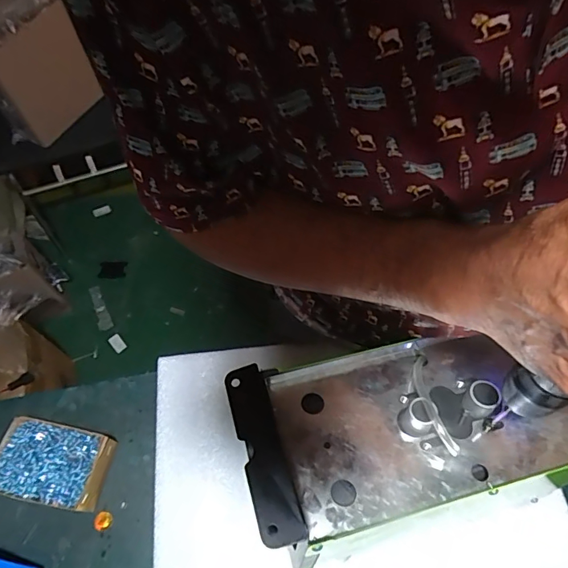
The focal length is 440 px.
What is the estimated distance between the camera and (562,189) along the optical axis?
268 mm

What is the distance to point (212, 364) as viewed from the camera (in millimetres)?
653

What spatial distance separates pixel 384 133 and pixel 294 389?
24.4cm

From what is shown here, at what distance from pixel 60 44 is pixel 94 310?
2.619ft

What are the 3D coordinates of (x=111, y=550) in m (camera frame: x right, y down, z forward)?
(-0.221, 0.344, 0.541)

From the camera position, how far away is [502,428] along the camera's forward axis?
0.367m

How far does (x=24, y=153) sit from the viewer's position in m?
1.316

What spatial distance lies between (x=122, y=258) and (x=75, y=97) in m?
0.553

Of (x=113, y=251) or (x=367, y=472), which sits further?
(x=113, y=251)

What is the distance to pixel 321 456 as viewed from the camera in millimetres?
351

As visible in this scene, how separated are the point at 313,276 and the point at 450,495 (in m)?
0.202

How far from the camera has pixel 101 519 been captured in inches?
22.13

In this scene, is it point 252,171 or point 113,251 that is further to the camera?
point 113,251

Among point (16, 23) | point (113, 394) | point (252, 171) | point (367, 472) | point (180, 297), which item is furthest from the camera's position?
point (180, 297)

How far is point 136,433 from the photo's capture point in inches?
24.40

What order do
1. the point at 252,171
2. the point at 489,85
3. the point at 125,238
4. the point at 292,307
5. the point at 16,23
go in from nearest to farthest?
1. the point at 489,85
2. the point at 252,171
3. the point at 292,307
4. the point at 16,23
5. the point at 125,238

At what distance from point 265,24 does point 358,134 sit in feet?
0.212

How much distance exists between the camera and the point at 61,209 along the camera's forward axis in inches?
64.69

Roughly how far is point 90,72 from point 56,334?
2.640 ft

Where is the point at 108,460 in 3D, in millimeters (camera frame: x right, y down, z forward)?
(-239, 241, 581)

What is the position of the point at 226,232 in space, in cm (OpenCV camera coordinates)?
(-4.2, -3.7, 32.7)

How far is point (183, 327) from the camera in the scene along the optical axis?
57.78 inches

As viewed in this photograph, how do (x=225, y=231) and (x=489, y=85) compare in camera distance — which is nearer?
(x=489, y=85)
